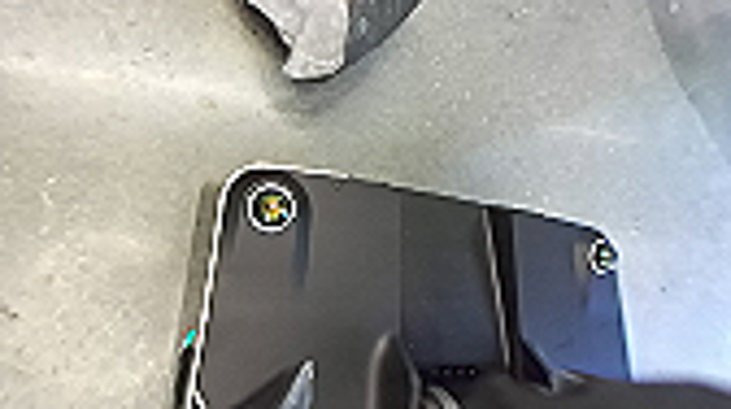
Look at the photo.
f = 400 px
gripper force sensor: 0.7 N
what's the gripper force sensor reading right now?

the gripper force sensor reads 0.7 N.

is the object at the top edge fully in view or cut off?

it's cut off by the top of the picture.

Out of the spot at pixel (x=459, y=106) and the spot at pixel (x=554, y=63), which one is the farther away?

The spot at pixel (x=554, y=63).

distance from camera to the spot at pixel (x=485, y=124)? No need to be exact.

996 mm.

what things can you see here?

dark panel, round fittings, grey surface, gripper parts, dark object with a pale patch

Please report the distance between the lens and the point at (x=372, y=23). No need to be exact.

648 mm.

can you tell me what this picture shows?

a close-up from above of a dark panel with rounded corners and a light rim on a speckled grey surface, with dark gripper parts along the bottom and part of another object at the top.

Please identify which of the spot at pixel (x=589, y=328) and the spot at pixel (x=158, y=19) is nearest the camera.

The spot at pixel (x=589, y=328).

